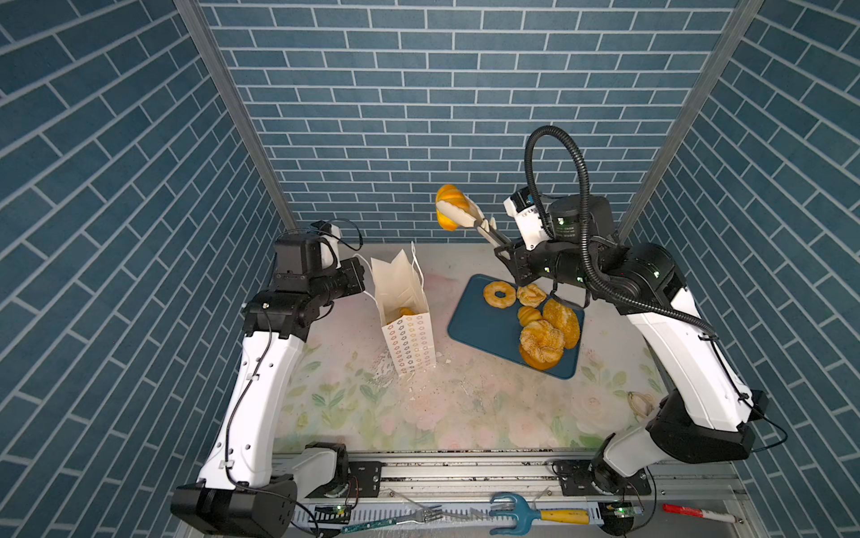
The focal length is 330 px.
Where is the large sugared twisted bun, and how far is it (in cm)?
(542, 344), 91.7 cm
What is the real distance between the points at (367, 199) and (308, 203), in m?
0.209
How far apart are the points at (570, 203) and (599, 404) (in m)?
0.669
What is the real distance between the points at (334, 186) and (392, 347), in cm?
61.2
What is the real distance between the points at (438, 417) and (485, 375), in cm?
17.0
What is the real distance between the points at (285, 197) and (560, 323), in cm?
98.3
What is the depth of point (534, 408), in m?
0.861
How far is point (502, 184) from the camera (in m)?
1.071
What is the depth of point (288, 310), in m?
0.453
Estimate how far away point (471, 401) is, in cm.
87.5
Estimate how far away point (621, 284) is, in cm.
38.2
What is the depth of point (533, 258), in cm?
51.3
